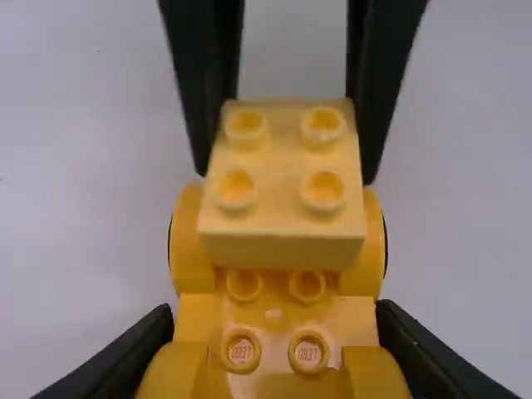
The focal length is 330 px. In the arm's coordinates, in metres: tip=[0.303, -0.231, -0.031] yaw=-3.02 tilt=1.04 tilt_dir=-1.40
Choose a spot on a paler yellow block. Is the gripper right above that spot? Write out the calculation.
Paler yellow block: pixel (282, 178)
Going straight down, the gripper lands at: (274, 320)
Error right in the picture ≈ 0.005 m
Error up in the picture ≈ 0.019 m
Picture right, in the arm's axes = (cos(yaw), sin(yaw)) = (cos(-3.02), sin(-3.02)) = (-0.993, -0.121)
Picture up, in the arm's axes = (-sin(yaw), cos(yaw)) = (0.121, -0.993)
Move = error right × picture right + error up × picture up = 0.005 × (-0.993, -0.121) + 0.019 × (0.121, -0.993) = (-0.003, -0.019) m
Target = tip + move = (0.303, -0.231) + (-0.003, -0.019) = (0.300, -0.250) m
Length of the move = √((-0.003)² + (-0.019)²) = 0.019 m
Lined up (within 0.02 m)? 0.019 < 0.02, so yes
